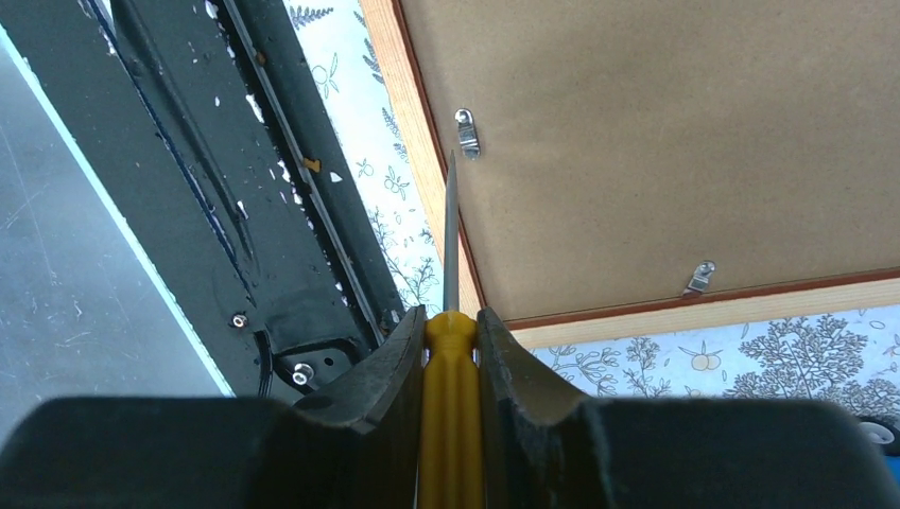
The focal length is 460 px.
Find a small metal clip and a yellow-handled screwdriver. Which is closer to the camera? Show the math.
Small metal clip: at (464, 116), depth ≈ 21.4 cm
Yellow-handled screwdriver: at (451, 467), depth ≈ 9.4 cm
Depths: 9.4 < 21.4
Closer to the camera: yellow-handled screwdriver
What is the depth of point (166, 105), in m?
0.246
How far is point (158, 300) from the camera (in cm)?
30.6
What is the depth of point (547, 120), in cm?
20.8
